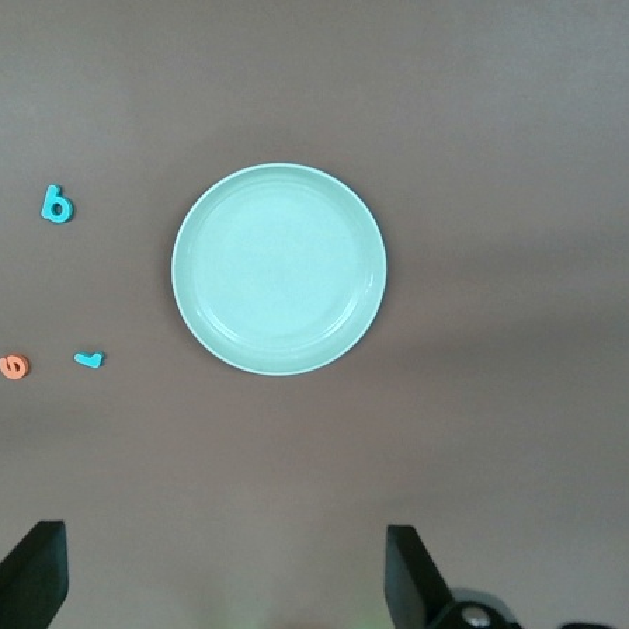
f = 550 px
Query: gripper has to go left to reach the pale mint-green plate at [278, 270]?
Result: Nope.
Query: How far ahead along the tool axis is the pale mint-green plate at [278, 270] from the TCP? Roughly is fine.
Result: 15 in.
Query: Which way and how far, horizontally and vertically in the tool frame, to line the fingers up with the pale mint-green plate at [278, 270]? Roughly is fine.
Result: 1 in right, 3 in up.
